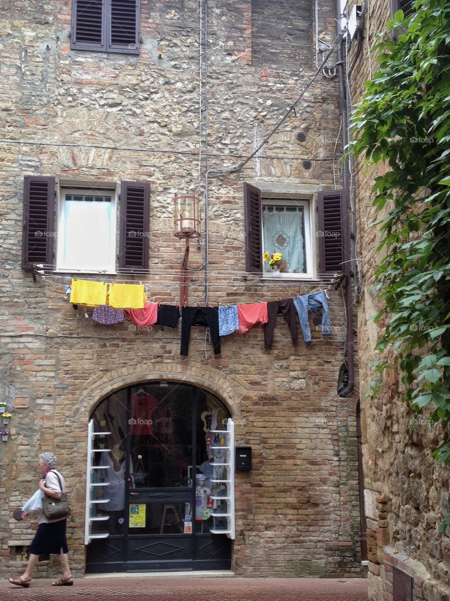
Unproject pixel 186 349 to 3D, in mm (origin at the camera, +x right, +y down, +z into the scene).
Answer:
(-506, 643, 9469)

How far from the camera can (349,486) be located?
9523 millimetres

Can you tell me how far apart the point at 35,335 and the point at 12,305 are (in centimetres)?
50

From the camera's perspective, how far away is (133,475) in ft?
31.1

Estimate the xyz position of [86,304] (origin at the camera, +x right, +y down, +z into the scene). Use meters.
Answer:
(-1.76, 0.05, 9.07)

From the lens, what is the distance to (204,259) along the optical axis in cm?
984

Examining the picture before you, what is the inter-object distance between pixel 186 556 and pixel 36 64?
6982 millimetres

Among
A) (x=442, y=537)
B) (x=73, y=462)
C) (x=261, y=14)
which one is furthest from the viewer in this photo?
(x=261, y=14)

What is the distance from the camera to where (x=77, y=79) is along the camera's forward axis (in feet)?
32.9

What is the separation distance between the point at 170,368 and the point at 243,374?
974mm

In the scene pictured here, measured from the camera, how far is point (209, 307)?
377 inches

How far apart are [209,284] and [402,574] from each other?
5.19 meters

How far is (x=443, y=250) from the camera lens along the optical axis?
15.1 ft

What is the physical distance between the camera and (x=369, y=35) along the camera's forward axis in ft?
23.1

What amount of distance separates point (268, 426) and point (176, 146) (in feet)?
13.4

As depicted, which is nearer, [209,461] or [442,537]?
[442,537]

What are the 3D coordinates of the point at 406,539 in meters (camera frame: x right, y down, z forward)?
(1.39, 1.83, 5.47)

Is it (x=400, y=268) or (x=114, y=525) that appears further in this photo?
(x=114, y=525)

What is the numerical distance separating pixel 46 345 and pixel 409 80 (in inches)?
237

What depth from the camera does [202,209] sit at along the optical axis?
9.98 meters

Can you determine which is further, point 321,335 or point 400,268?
point 321,335

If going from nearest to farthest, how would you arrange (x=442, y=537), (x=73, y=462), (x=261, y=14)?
(x=442, y=537)
(x=73, y=462)
(x=261, y=14)

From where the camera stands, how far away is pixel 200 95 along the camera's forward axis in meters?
10.3
